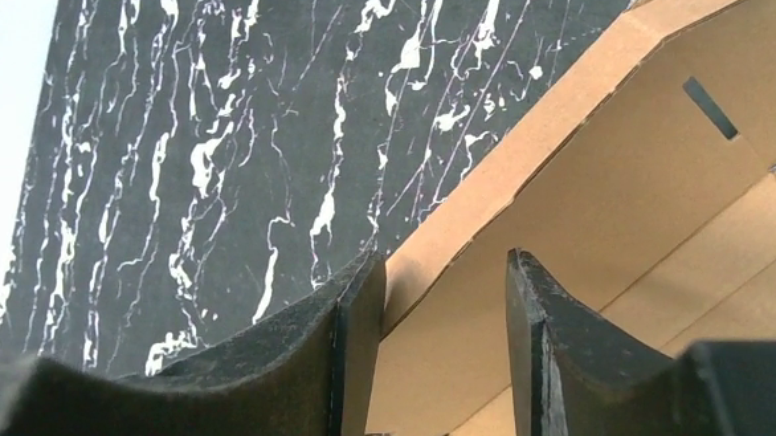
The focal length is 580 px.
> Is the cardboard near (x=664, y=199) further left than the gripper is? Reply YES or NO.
NO
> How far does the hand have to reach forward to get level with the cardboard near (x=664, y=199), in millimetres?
48
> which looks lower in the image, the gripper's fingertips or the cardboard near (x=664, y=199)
the gripper's fingertips
